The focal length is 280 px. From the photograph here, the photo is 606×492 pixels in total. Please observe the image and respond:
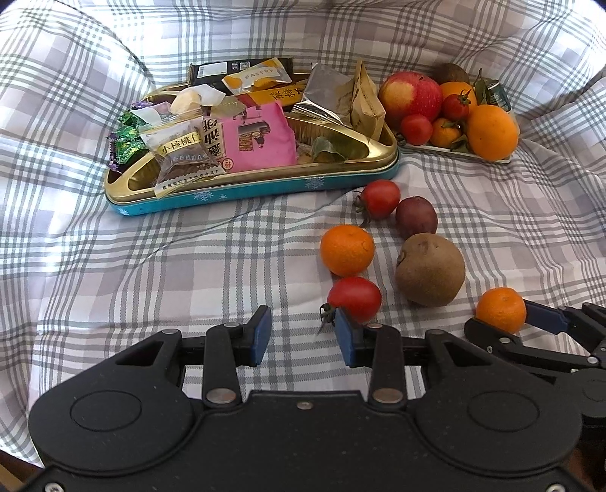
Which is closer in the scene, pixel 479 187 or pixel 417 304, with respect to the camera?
pixel 417 304

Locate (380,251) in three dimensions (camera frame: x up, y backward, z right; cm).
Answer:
(-0.3, -23.0, 6.2)

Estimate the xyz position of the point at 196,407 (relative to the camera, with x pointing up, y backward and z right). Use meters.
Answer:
(-0.038, -0.055, -0.026)

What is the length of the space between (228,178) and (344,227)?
110mm

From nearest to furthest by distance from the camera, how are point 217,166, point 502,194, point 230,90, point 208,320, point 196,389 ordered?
point 196,389 → point 208,320 → point 217,166 → point 502,194 → point 230,90

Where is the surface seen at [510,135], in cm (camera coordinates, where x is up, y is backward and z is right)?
(13.0, -24.5, 23.7)

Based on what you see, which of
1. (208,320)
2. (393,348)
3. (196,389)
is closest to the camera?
(393,348)

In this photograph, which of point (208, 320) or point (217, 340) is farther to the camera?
point (208, 320)

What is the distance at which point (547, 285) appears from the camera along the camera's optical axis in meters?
0.209

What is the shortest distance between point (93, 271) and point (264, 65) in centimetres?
31.5

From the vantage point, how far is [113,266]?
0.215 metres

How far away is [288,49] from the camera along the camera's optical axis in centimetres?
32.9

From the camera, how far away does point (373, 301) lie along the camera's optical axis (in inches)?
7.18

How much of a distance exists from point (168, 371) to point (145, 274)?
0.171m

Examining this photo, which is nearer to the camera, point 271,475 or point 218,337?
point 271,475

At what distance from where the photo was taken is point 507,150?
0.257 metres

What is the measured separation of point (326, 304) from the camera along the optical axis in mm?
182

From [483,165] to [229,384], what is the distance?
36.0 cm

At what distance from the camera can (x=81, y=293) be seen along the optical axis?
0.648 feet

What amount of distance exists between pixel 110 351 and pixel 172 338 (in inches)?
5.81

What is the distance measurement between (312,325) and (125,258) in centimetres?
17.7

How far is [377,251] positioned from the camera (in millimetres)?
230

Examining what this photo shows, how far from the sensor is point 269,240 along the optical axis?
0.232 m
